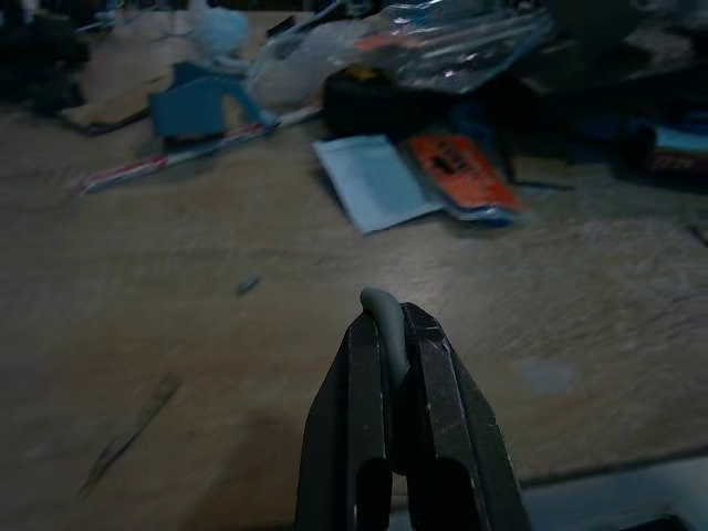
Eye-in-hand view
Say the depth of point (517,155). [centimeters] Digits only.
31.4
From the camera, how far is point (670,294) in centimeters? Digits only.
22.0
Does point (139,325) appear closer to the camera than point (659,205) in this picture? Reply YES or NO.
YES.
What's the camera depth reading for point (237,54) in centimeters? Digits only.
47.1
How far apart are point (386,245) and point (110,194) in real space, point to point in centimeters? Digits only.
18.2
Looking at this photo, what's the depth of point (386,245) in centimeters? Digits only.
24.8
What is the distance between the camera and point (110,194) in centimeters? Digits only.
28.9
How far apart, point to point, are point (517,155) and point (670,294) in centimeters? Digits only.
13.7
